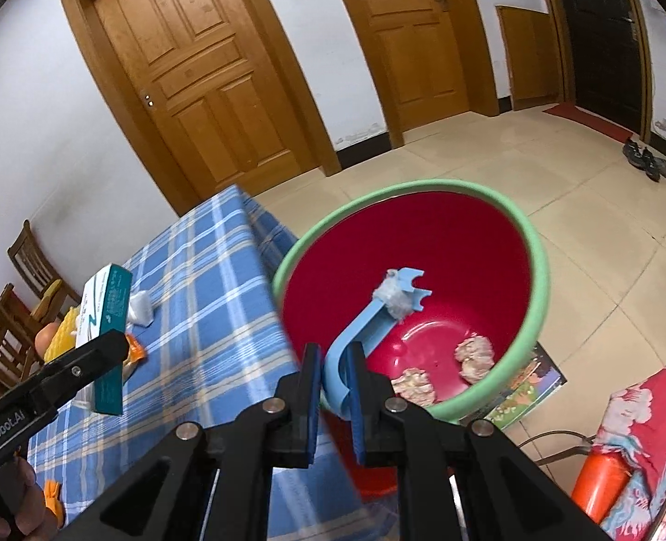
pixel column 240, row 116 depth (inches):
57.0
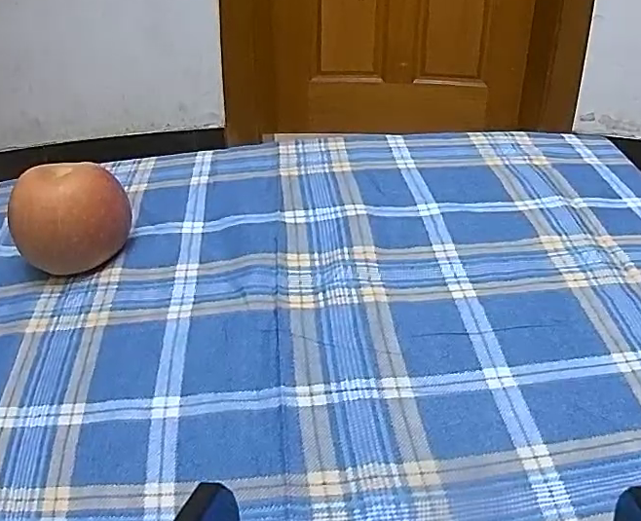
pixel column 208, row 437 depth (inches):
9.5
